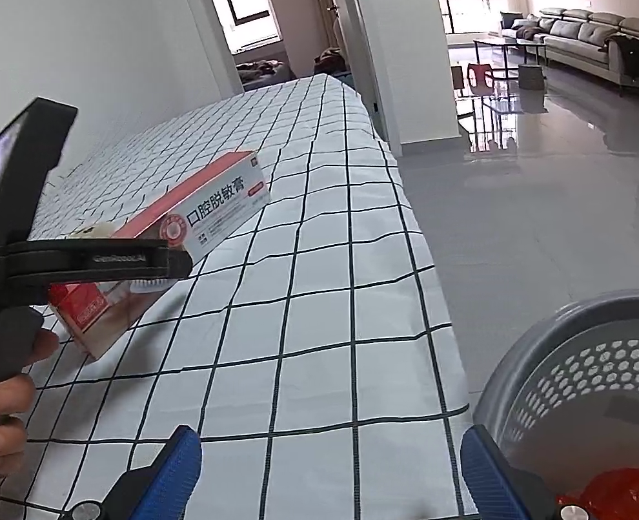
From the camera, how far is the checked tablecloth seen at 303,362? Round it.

0.20 metres

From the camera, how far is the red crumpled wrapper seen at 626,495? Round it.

0.22 metres

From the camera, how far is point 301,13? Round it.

5.11 metres

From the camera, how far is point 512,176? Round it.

1.87 metres

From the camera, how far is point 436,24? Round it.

1.88 metres

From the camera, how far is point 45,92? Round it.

0.99 metres

